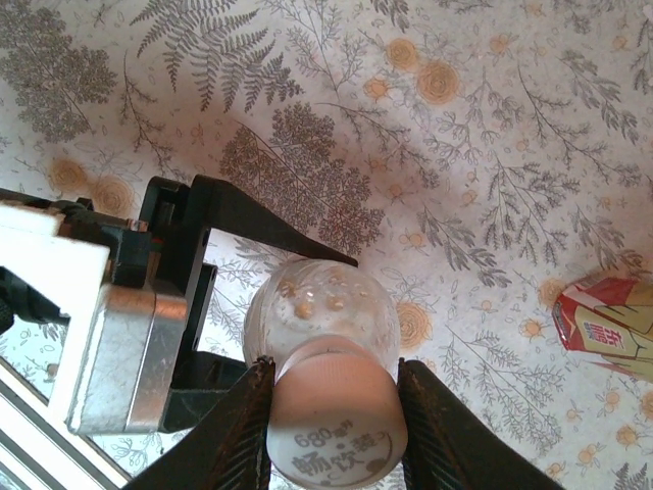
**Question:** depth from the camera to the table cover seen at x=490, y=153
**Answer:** The depth is 35.8 centimetres.

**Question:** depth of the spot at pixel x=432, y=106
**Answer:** The depth is 35.5 centimetres.

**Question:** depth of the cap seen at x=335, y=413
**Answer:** The depth is 8.3 centimetres.

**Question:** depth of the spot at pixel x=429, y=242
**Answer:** The depth is 35.6 centimetres.

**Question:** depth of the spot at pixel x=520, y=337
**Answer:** The depth is 36.2 centimetres.

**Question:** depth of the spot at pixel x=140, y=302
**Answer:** The depth is 11.1 centimetres.

